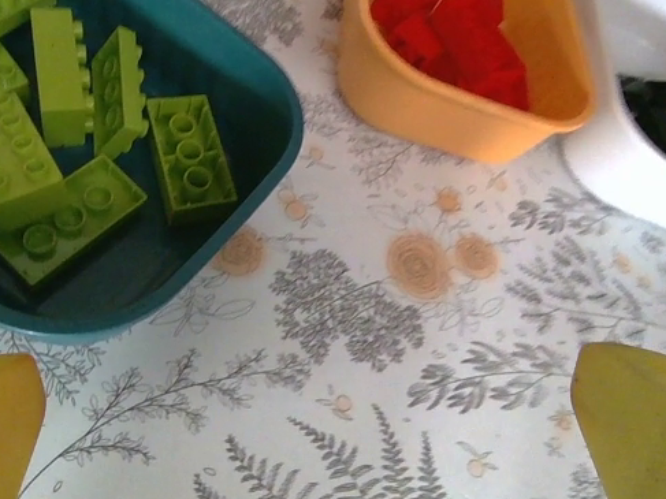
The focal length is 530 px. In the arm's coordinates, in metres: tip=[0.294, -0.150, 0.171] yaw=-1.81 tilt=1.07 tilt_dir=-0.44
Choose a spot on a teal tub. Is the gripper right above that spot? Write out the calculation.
Teal tub: at (264, 99)
Spot straight below the gripper: (177, 466)
Offset right in the image ≈ 0.017 m
Offset up in the image ≈ 0.155 m
Image right, in the arm's axes = (cos(yaw), sin(yaw)) = (cos(-1.81), sin(-1.81)) = (-0.237, -0.972)
Image up, in the arm's axes = (-sin(yaw), cos(yaw)) = (0.972, -0.237)
Move = offset right · image right + offset up · image up = 0.017 · (-0.237, -0.972) + 0.155 · (0.972, -0.237) = (0.147, -0.053) m
Goal = tip + move = (0.294, -0.150) + (0.147, -0.053) = (0.441, -0.203) m
Length of the move = √(0.147² + (-0.053)²) = 0.156 m
Lined up (within 0.02 m)? 0.156 ≥ 0.02, so no
